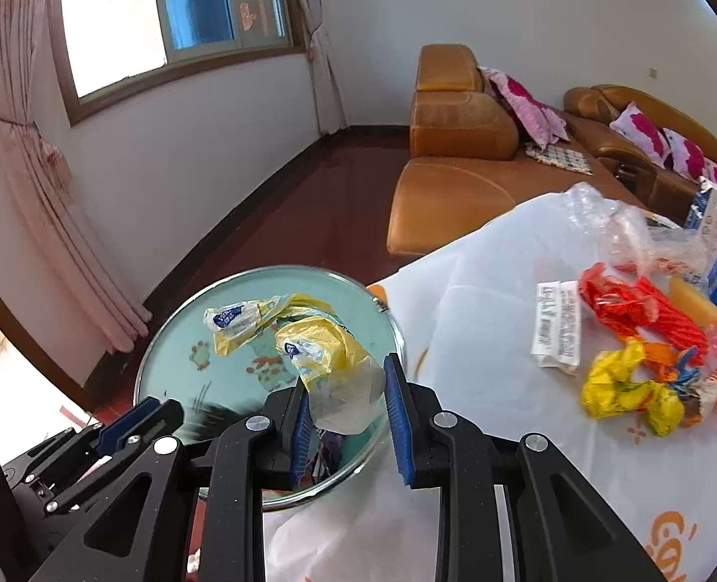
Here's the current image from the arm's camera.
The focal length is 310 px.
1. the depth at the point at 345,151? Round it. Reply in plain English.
From where the picture was taken, the point at 345,151 is about 94 inches away.
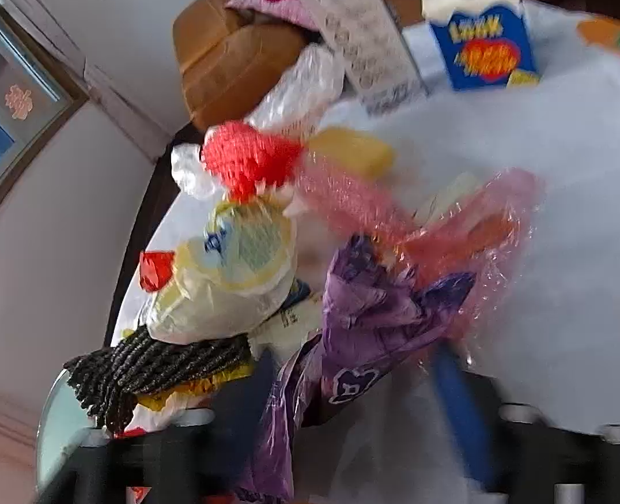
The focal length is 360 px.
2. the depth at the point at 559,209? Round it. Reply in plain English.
From where the picture was taken, the point at 559,209 is about 6 inches away.
